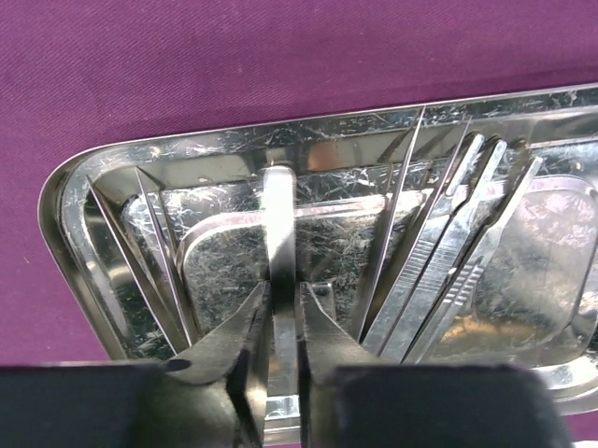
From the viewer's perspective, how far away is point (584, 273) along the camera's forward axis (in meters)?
0.153

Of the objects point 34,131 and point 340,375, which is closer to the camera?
point 340,375

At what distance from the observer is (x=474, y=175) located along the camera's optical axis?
130 millimetres

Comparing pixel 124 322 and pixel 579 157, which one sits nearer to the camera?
pixel 579 157

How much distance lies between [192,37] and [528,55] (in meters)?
0.102

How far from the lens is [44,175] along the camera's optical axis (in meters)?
0.126

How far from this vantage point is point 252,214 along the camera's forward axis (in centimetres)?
13.4

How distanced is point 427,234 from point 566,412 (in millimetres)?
139

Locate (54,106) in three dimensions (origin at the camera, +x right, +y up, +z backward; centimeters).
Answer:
(-8.0, 3.8, -11.4)

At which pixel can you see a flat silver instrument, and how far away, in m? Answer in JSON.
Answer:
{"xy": [278, 215], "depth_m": 0.131}

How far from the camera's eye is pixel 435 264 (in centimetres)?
14.7

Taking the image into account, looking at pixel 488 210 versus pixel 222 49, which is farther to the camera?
pixel 488 210

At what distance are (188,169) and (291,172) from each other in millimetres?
35

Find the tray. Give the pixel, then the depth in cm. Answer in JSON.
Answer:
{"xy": [85, 187], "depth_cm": 12.5}

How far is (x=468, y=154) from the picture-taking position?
0.411 feet

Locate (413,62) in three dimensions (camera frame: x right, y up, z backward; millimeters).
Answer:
(33, 51, -111)

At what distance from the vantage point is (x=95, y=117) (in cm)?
11.6

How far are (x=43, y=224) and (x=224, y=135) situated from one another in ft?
0.245

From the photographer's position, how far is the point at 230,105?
116mm
